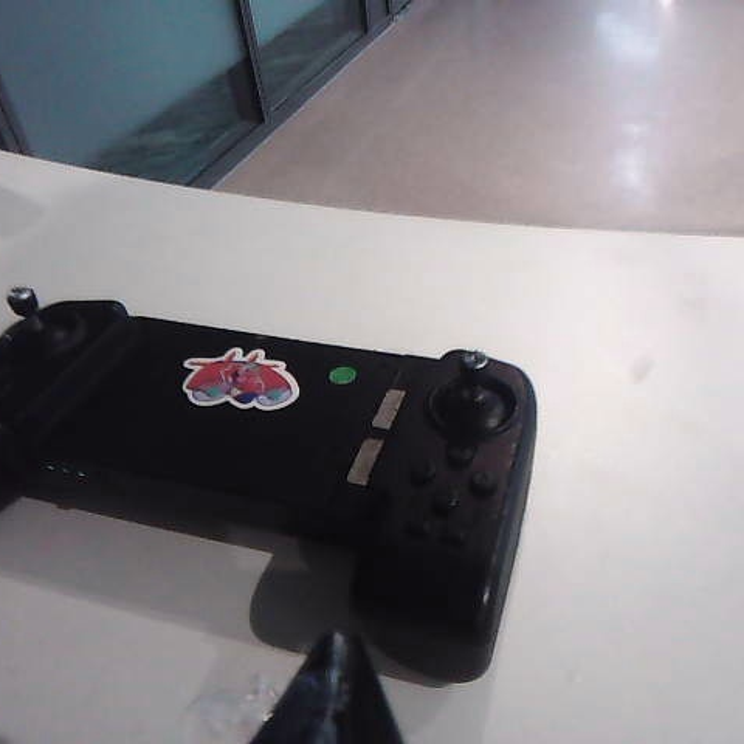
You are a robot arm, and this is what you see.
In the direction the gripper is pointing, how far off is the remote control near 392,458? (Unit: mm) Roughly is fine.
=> ~108 millimeters
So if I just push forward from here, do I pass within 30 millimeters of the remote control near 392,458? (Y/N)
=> N
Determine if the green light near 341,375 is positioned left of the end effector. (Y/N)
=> Y
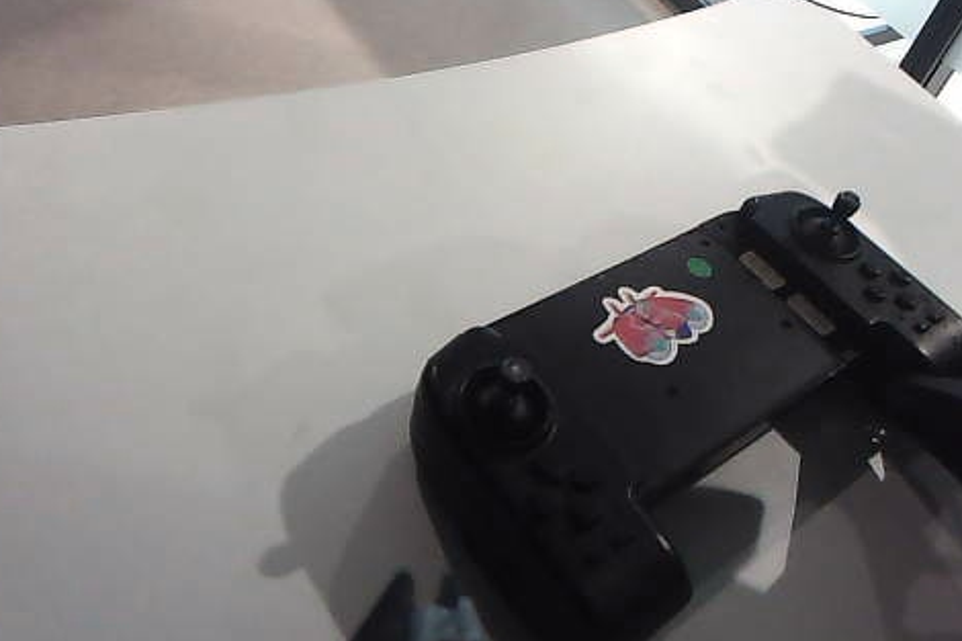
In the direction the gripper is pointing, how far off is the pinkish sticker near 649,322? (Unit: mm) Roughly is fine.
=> ~218 millimeters
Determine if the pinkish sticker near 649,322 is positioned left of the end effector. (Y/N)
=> N
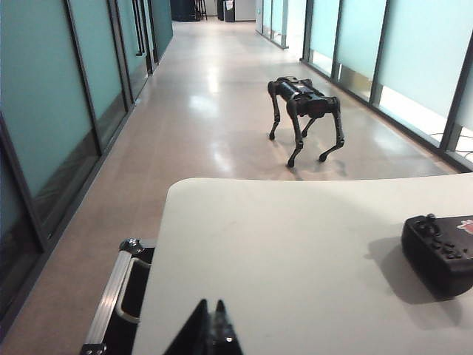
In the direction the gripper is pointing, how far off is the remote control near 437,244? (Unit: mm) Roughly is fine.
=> ~237 millimeters
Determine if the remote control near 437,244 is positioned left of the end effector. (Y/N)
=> N
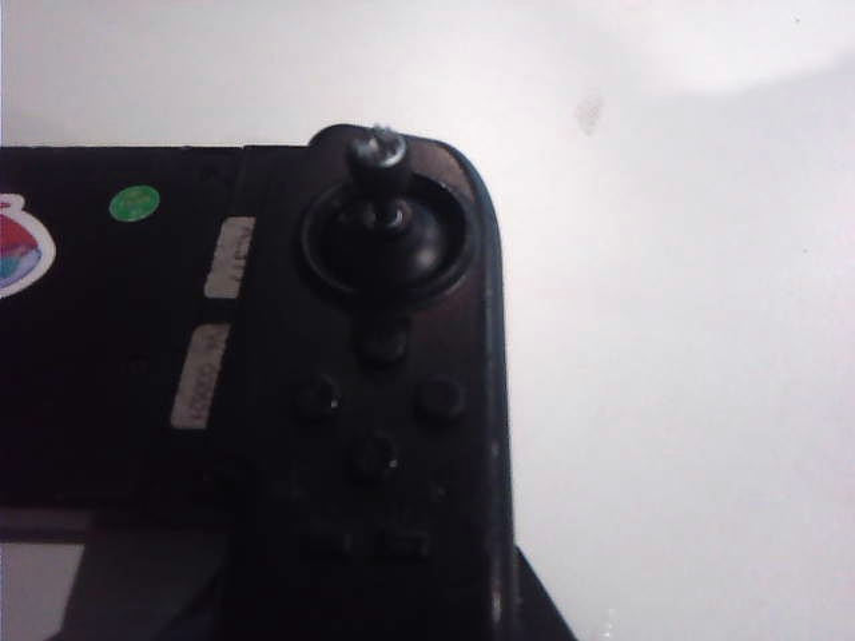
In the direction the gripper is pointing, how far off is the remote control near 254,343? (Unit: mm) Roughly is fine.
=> ~16 millimeters
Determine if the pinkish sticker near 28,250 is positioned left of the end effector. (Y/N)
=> Y
